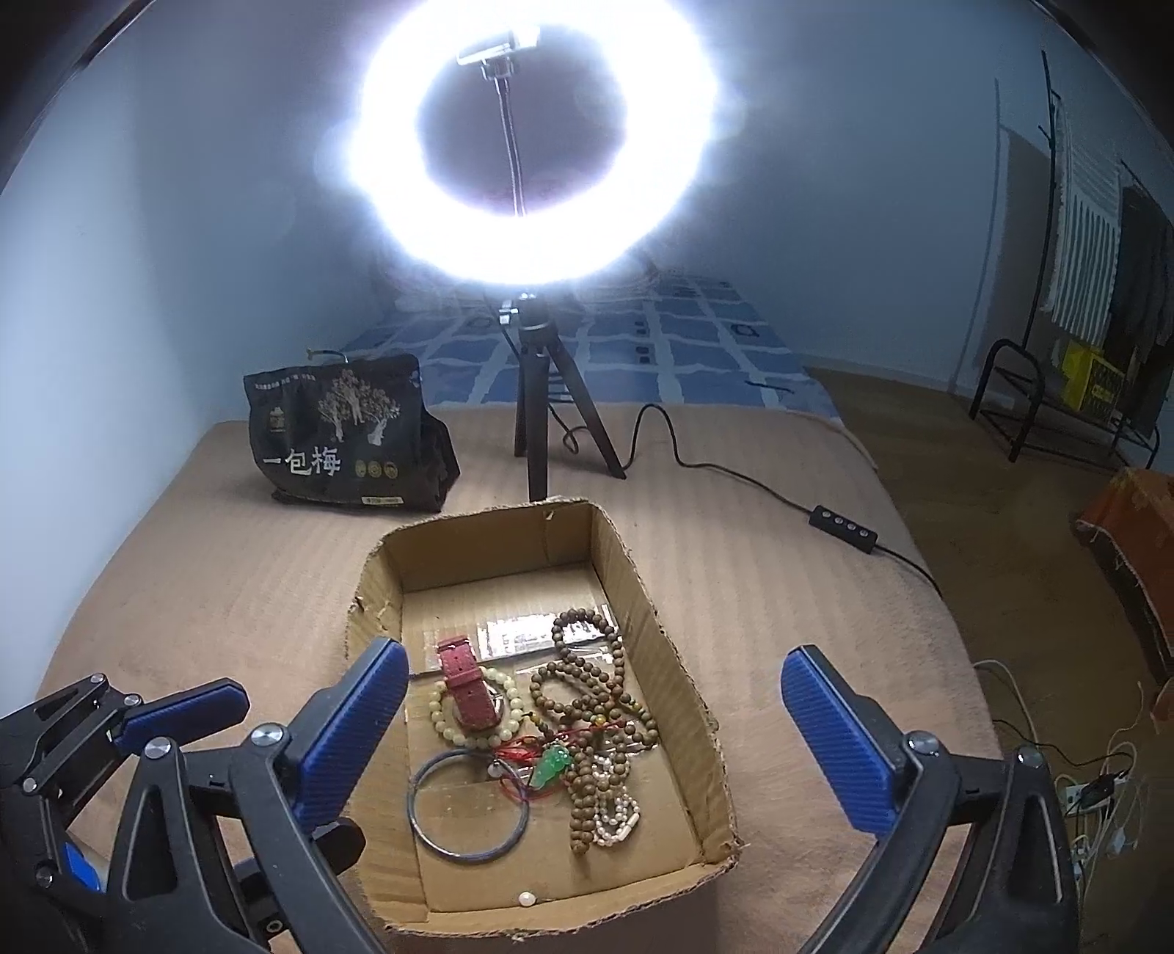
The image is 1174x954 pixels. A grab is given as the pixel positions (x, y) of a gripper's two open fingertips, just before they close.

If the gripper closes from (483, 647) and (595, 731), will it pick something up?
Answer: No

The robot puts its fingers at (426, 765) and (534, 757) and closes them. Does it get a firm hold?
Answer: No

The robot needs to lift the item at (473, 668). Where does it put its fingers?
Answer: [[440, 707], [507, 685]]

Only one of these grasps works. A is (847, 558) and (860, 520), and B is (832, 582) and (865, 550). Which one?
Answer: A

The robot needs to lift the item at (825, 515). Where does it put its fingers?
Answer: [[831, 550], [861, 521]]

